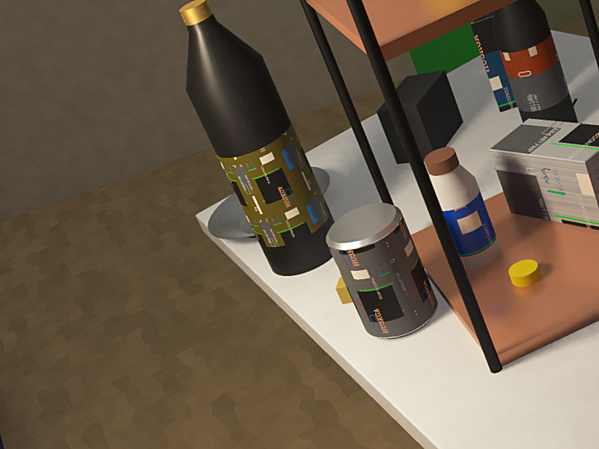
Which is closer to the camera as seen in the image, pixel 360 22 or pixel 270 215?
pixel 360 22

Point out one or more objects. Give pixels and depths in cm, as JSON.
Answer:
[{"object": "bottle", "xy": [463, 209], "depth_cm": 96.3}]

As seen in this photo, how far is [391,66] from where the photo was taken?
12.894 feet

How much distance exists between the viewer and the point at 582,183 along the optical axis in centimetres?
94.4

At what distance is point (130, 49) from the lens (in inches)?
156.22

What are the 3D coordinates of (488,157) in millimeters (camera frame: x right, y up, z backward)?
(222, 79, -1211)

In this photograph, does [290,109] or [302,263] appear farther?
[290,109]

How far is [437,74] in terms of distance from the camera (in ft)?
4.22

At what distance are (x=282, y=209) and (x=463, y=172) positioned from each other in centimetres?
22.7

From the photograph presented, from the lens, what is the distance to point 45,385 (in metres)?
2.97

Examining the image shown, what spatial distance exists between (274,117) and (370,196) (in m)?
0.21

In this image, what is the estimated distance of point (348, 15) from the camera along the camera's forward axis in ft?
2.76

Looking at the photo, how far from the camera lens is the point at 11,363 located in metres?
3.17

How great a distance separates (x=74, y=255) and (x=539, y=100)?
2791 mm

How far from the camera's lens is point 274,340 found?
2.68 meters

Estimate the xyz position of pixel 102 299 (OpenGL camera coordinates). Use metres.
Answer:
(-0.629, -0.241, -3.310)

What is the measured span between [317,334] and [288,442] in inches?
51.54
